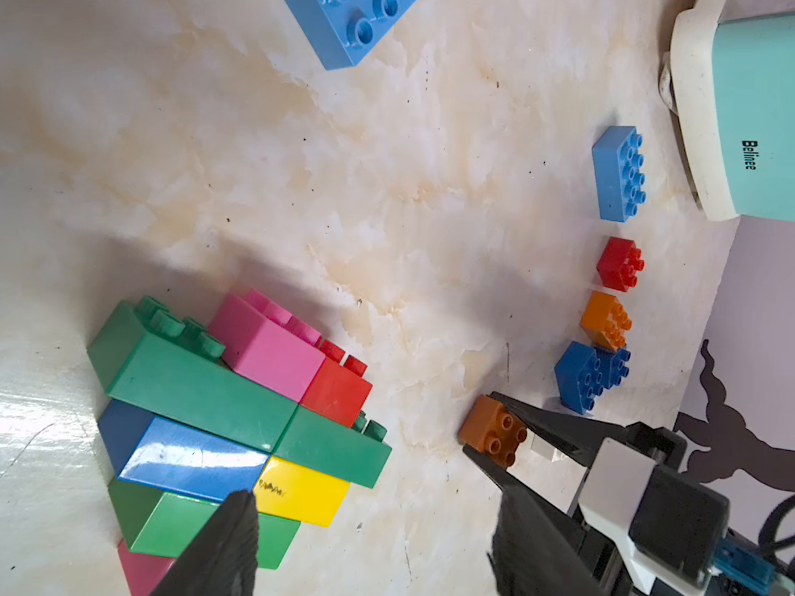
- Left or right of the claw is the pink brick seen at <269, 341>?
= left
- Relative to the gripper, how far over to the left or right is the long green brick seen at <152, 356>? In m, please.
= left by 0.062
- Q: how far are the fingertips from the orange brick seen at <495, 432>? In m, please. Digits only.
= 0.214
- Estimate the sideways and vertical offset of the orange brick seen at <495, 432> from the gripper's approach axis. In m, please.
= right by 0.079, then down by 0.132
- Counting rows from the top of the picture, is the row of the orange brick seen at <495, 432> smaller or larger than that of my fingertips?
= smaller
